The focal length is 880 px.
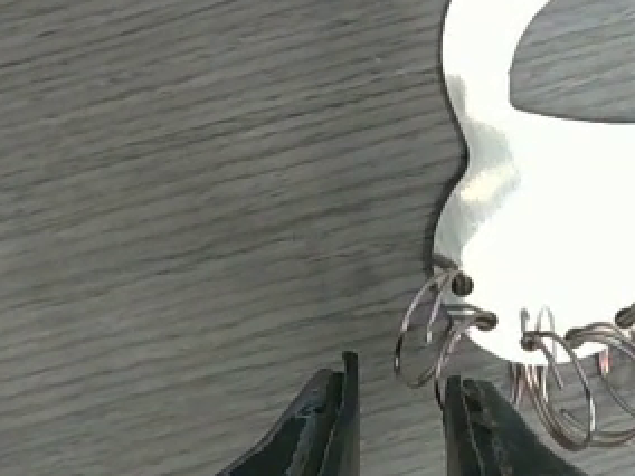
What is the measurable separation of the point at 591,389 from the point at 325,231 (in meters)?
0.061

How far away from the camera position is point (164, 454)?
0.560 feet

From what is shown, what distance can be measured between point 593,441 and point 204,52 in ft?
0.342

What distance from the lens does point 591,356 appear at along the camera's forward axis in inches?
6.46

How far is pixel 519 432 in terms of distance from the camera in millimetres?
111

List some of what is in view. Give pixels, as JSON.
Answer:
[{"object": "end ring", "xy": [437, 336]}]

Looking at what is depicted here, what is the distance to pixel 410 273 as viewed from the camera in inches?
6.29

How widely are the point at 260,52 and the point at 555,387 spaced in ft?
0.273

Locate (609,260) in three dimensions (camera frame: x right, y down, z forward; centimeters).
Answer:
(5.4, 0.4, 15.9)

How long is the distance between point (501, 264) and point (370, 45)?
0.046m

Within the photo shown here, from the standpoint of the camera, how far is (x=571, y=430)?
0.553ft

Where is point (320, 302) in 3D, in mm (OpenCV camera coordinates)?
(1, 12, 162)

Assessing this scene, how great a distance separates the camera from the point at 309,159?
0.506ft

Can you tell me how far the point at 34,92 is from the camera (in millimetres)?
152

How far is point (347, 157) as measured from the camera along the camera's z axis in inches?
6.06

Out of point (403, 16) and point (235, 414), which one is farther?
point (235, 414)
